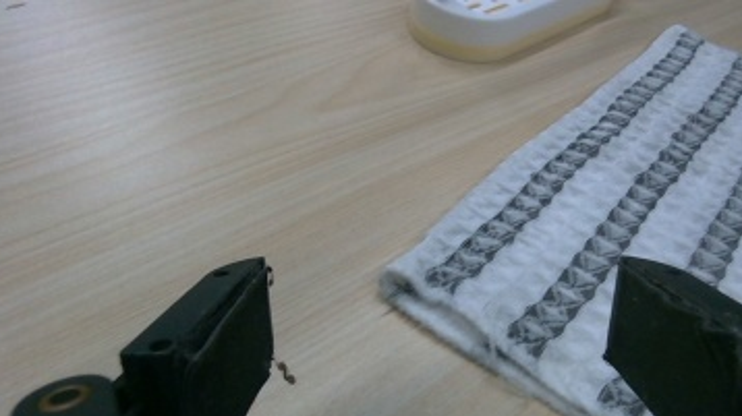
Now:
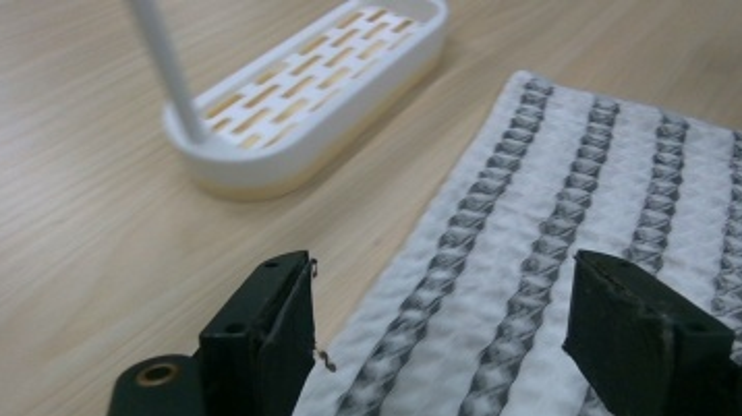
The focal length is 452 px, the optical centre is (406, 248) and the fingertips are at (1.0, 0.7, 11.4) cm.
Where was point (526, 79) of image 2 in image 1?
[682, 31]
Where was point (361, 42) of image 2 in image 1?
out of view
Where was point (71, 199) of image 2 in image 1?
[329, 31]
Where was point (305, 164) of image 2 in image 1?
[507, 42]
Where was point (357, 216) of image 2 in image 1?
[540, 87]
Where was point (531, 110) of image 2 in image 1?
[684, 51]
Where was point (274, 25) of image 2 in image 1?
out of view
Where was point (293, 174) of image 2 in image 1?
[498, 46]
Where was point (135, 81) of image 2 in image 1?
out of view
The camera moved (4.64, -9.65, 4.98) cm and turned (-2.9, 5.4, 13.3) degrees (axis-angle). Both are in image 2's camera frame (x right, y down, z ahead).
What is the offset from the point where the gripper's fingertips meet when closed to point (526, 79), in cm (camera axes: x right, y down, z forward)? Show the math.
Match in image 1: (682, 31)
Lens distortion: small
Corrected for the turn = (682, 31) rotated by (2.9, -5.4, -13.3) degrees = (576, -39)
Disparity in y = -39 − 79 = -118 px
Pixels from centre = -39 − 248 = -287 px
Depth = (focal length × move down − pixels from centre × move ahead) / disparity = (452 × (-9.65) − (-287) × 4.98) / (-118) = (-4361.8 − (-1429.26)) / (-118) = -2932.54 / (-118) = 24.9 cm
Right of the camera = (x − centre x) × depth / focal length = (526 − 406) × 24.9 / 452 = 6.6 cm
Down from the camera = (y − centre y) × depth / focal length = (79 − 248) × 24.9 / 452 = -9.3 cm
Offset = (right, down, depth) − fingertips = (6.6, -9.3, 24.9) − (1.0, 0.7, 11.4) = (5.6, -10.0, 13.5) cm
If I closed now, would that point be between the fingertips? no
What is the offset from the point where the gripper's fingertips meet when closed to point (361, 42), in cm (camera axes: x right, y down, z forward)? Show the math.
Match in image 1: out of view, so can't triangulate
Depth ≈ 24.2 cm
Right of the camera = (x − centre x) × depth / focal length = (361 − 406) × 24.2 / 452 = -2.4 cm
Down from the camera = (y − centre y) × depth / focal length = (42 − 248) × 24.2 / 452 = -11.0 cm
Offset = (right, down, depth) − fingertips = (-2.4, -11.0, 24.2) − (1.0, 0.7, 11.4) = (-3.4, -11.7, 12.8) cm
If I closed now, would that point be between the fingertips? no
